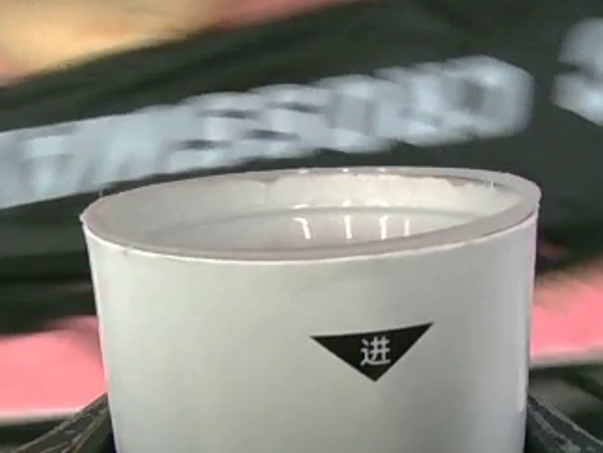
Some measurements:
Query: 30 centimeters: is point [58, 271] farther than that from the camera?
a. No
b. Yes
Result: b. Yes
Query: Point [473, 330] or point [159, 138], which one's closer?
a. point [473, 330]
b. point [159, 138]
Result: a. point [473, 330]
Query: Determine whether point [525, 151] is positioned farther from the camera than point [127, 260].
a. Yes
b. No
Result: a. Yes
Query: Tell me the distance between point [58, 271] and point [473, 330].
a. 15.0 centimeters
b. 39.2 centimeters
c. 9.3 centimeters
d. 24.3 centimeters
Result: b. 39.2 centimeters
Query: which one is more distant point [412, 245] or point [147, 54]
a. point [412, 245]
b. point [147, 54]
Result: b. point [147, 54]
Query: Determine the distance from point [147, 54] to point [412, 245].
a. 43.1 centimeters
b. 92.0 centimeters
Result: a. 43.1 centimeters
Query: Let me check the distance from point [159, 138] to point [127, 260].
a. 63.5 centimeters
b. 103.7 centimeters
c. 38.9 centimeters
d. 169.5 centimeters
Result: c. 38.9 centimeters
